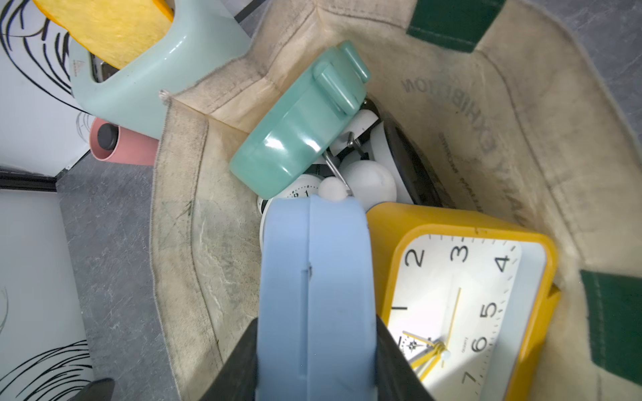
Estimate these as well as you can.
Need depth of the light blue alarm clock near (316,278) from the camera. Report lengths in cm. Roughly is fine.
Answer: 7
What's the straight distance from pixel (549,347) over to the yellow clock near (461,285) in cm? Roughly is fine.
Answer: 6
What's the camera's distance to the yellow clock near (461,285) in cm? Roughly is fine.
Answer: 12
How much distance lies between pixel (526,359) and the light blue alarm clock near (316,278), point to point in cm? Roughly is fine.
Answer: 14
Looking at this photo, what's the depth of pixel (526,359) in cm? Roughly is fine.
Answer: 13
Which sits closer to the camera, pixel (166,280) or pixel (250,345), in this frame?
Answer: pixel (250,345)
